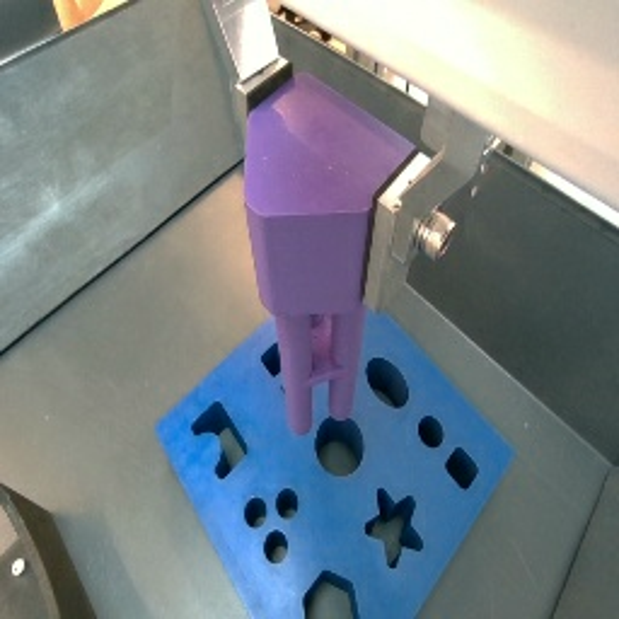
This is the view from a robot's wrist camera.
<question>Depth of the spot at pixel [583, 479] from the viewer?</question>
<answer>About 35.9 centimeters.</answer>
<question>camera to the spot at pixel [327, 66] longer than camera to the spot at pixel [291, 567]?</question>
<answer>Yes.</answer>
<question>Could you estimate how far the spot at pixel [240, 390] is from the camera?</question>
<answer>About 35.2 centimeters.</answer>
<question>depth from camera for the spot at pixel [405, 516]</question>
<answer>About 33.2 centimeters.</answer>
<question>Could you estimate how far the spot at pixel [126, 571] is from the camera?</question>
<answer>About 33.1 centimeters.</answer>
